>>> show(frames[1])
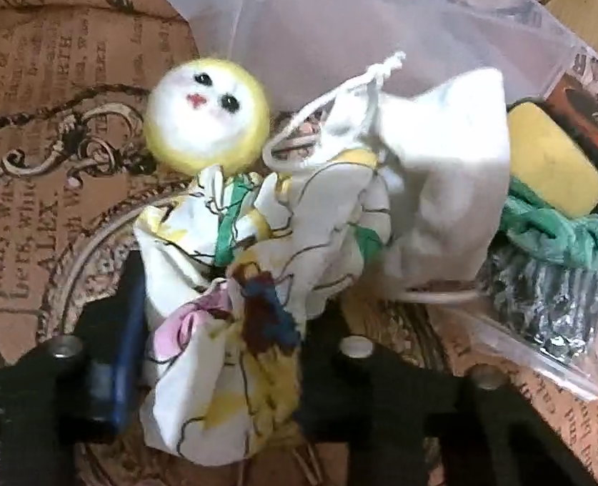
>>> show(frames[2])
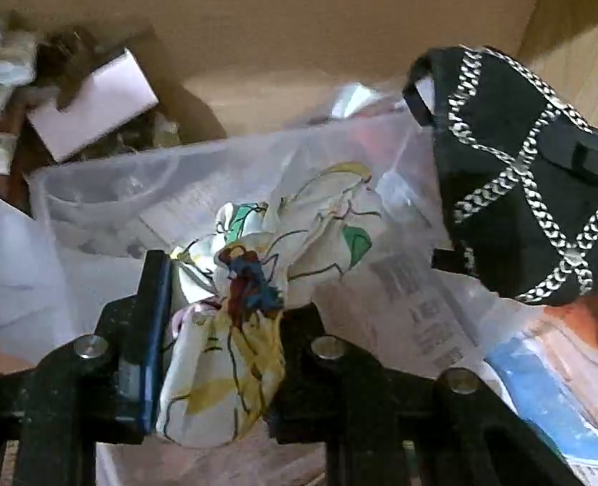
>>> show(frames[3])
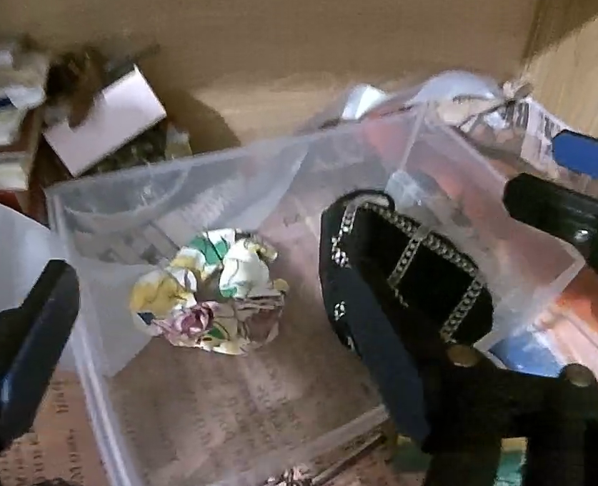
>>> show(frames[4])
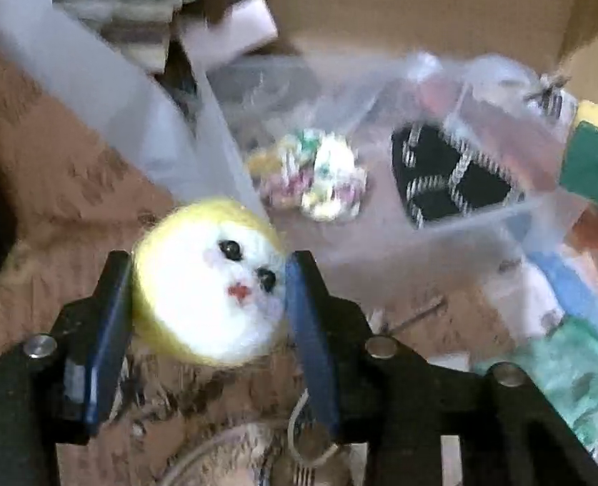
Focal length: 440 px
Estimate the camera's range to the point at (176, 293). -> about 0.097 meters
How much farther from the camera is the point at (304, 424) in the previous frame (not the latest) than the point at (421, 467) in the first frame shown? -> 0.161 meters
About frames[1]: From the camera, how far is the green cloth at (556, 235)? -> about 0.144 meters
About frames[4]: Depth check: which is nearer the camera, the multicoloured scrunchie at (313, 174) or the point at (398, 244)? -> the point at (398, 244)
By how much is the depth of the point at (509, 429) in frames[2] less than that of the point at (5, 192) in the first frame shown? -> 0.062 meters
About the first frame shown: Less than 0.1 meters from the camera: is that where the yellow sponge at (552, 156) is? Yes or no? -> no
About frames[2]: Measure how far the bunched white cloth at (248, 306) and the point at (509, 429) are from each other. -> about 0.062 meters
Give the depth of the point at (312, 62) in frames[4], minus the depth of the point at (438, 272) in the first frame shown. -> 0.142 meters
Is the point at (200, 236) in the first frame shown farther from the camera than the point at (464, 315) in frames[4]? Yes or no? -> no
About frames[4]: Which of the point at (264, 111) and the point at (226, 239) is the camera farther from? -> the point at (264, 111)
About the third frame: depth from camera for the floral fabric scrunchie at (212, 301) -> about 0.229 meters
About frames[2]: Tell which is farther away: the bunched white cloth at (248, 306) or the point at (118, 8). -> the point at (118, 8)
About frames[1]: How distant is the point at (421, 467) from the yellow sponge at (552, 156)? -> about 0.133 meters
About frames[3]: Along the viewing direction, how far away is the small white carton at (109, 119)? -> about 0.233 meters
